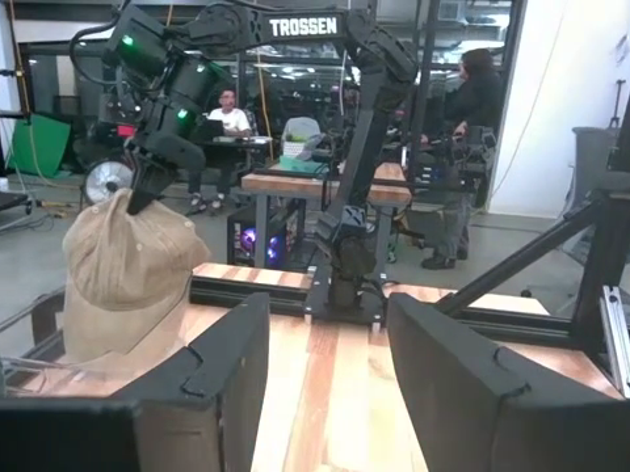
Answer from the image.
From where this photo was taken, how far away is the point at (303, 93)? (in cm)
414.3 cm

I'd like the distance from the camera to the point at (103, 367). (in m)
0.498 m

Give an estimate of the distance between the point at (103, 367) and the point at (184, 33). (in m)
0.410 m

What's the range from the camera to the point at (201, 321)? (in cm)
65.5 cm

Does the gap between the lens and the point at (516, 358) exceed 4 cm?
Yes

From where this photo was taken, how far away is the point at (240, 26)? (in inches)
19.8 in

